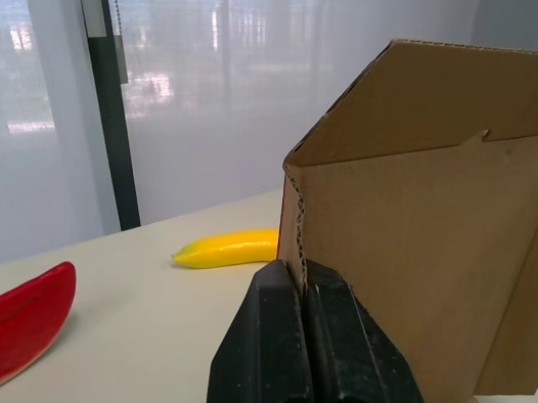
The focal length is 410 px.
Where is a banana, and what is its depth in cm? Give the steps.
Position in the image: (245, 247)
Opposite edges: (223, 234), (227, 265)
Span in the image = sqrt((227 - 223)^2 + (265 - 234)^2) = 31 px
Actual span: about 3.6 cm
Depth = focal length * actual span / span in the image = 410 * 3.6 / 31 = 47.6 cm
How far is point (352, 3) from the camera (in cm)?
81.3
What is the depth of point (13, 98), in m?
0.576
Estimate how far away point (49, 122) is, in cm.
61.4
